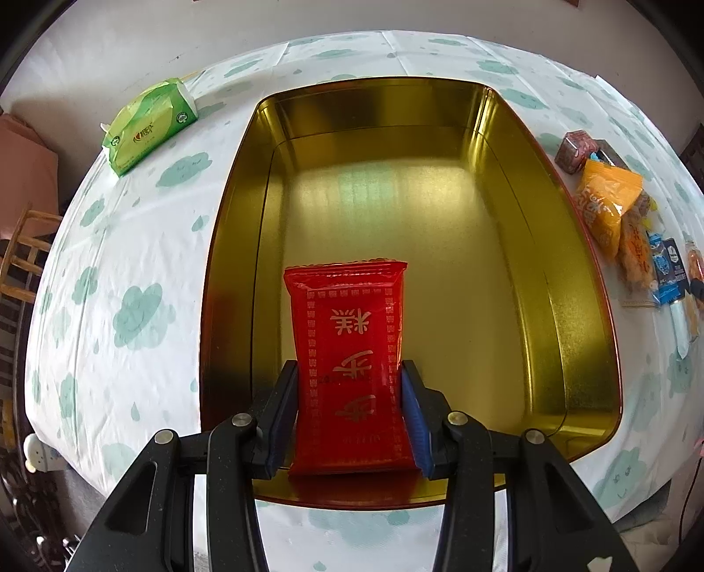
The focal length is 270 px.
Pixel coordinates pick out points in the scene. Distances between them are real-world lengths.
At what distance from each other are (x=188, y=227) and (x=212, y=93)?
269mm

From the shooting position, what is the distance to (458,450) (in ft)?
0.208

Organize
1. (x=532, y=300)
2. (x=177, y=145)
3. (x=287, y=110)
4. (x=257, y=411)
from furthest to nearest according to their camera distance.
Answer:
(x=177, y=145), (x=287, y=110), (x=532, y=300), (x=257, y=411)

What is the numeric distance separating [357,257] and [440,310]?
0.055m

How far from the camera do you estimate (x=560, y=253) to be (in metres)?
0.116

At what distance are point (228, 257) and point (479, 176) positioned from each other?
0.172m

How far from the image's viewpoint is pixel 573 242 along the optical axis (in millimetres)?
104

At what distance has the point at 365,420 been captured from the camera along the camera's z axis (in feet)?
0.335

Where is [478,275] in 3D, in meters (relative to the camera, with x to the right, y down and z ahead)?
(0.073, -0.013, 0.142)

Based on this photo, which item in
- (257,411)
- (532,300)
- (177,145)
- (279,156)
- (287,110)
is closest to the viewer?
(257,411)

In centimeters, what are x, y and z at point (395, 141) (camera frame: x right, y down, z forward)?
(3.5, -12.2, 18.2)

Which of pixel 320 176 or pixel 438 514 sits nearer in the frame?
pixel 438 514

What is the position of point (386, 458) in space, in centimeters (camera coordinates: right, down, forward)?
(1.5, 6.5, 9.7)

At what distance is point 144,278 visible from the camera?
0.170 meters

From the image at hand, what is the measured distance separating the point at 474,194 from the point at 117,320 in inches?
11.40

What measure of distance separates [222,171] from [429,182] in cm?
16.8

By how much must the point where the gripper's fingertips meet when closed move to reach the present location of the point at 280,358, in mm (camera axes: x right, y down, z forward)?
(-37, -3, 9)

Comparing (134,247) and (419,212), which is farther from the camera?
(134,247)

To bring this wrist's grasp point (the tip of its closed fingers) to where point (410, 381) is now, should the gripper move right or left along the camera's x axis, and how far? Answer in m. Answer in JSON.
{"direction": "right", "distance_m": 0.023}

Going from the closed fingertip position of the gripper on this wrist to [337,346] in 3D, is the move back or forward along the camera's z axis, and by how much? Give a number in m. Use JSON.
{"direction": "back", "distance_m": 0.023}

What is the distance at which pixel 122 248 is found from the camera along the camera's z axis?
0.187 meters

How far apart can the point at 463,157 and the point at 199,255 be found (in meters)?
0.206

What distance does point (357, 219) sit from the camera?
0.162 metres

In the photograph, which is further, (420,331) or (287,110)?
(287,110)

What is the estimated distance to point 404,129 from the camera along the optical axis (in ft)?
0.568

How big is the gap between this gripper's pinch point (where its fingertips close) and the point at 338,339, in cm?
3.0

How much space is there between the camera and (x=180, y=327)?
152 millimetres
